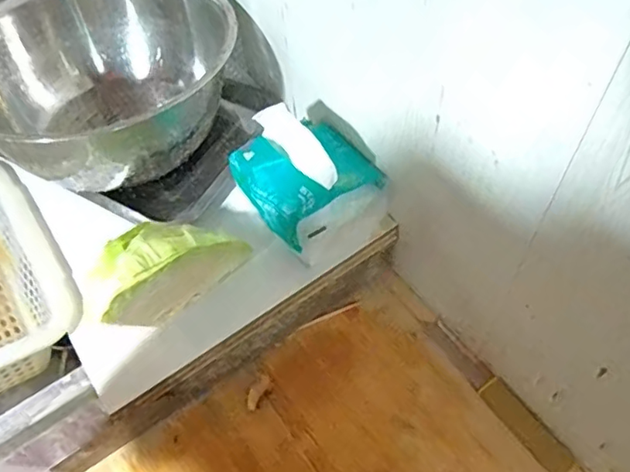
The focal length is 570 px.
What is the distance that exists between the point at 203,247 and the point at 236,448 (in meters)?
0.194

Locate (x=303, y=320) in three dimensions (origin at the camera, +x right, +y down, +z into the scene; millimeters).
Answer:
(-12, 83, 564)

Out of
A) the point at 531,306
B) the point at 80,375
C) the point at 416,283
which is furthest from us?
the point at 416,283

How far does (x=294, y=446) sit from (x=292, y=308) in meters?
0.124

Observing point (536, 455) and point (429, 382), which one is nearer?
point (536, 455)

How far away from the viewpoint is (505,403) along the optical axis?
51.9cm

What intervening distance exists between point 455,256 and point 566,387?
133 mm

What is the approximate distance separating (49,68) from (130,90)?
92 millimetres

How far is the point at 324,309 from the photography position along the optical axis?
58.9 cm

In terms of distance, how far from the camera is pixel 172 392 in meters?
0.500

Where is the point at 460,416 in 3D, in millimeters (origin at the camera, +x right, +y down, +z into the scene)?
(130, 162, 513)

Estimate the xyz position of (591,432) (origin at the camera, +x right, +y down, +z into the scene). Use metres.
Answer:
(0.215, 0.153, 0.447)

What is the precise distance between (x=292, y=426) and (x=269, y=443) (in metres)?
0.025

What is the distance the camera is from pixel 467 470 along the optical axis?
494 millimetres

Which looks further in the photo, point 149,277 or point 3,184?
point 3,184

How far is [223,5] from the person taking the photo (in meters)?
0.551

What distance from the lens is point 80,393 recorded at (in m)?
0.514

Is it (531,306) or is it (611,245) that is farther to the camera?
(531,306)

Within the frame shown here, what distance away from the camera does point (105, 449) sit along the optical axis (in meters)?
0.516

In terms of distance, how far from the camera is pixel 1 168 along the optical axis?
2.026ft

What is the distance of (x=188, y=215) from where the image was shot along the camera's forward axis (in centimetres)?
54.8

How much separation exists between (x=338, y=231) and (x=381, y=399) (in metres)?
0.165

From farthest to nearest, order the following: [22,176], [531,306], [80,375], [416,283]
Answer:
[22,176], [416,283], [80,375], [531,306]
